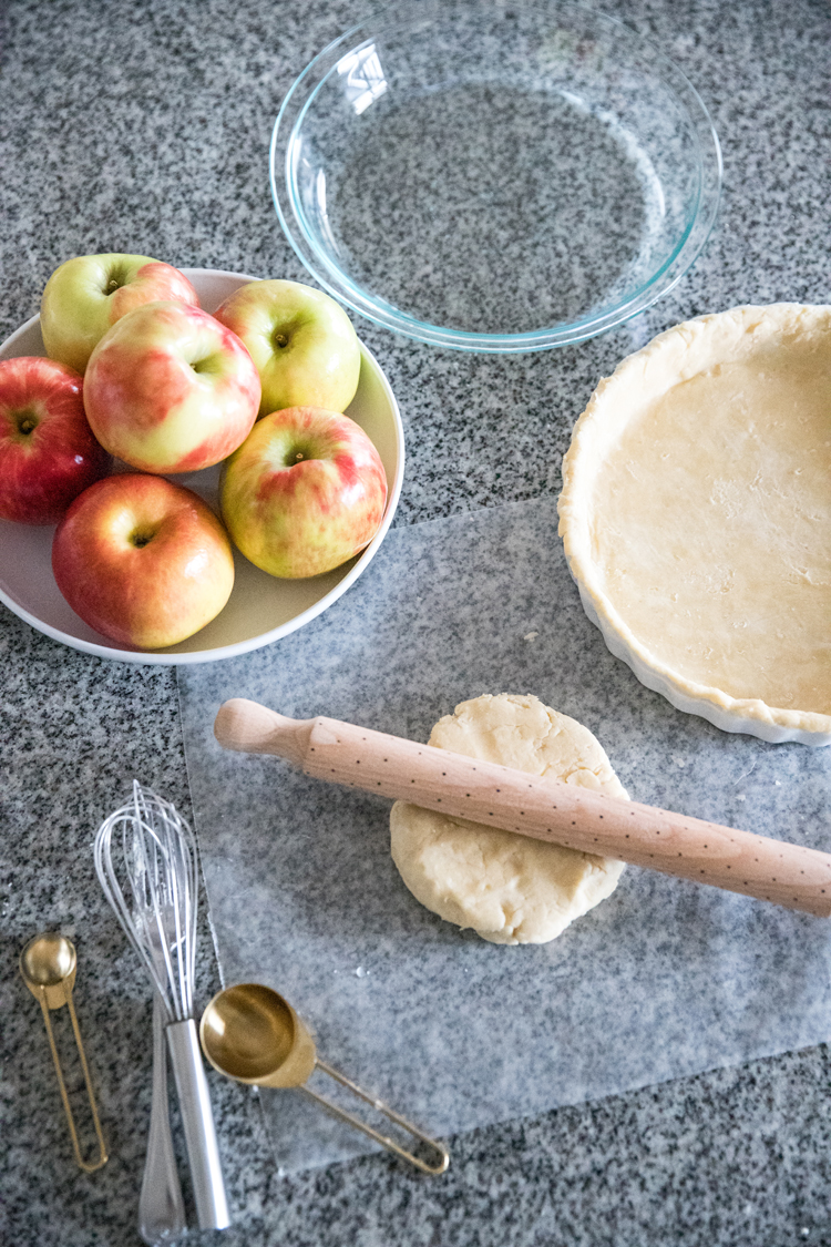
What distance is the whisk handle from the camera at in cm? Answer: 51.9
Range to the green apple located at [171, 389] in cm? Answer: 54.9
From this vantage point, how far off is the point at [344, 455] in cm? Answer: 58.5
For this image, determine the depth of the pastry dough ball. (Unit: cm) Answer: 56.3
How much distance separates the camera from the point at [64, 866] in cm? Answer: 58.6
What is the distance between the camera and the gold measuring cup located at [287, 1060] in cm? Answer: 53.2
Report the depth value at the apple located at [142, 560]. (Unit: cm) Answer: 56.7
Compute the depth of the point at [599, 1031] in camera coordinates. (Unit: cm) Answer: 55.0
